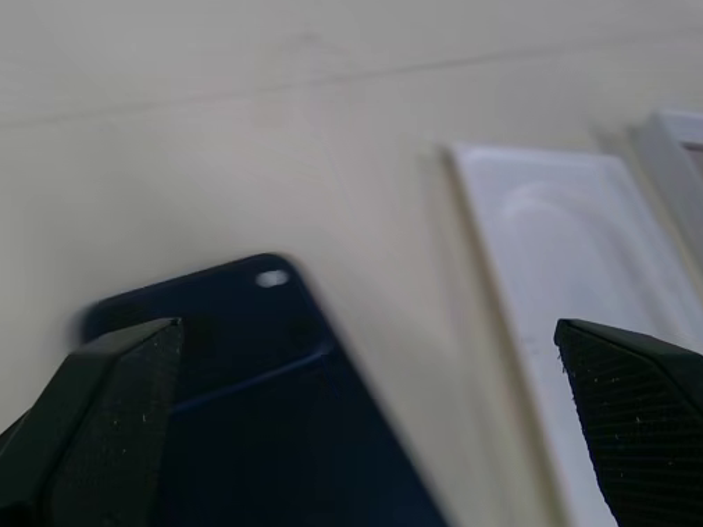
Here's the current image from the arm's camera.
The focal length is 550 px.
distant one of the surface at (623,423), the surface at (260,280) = The surface at (260,280).
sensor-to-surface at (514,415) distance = 17.3 centimetres.
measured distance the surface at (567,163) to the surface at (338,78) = 10.8 centimetres.
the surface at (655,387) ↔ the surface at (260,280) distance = 12.1 centimetres.
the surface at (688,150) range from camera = 27.8 centimetres.
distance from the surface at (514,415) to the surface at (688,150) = 18.6 centimetres.
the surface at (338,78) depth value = 24.6 centimetres.
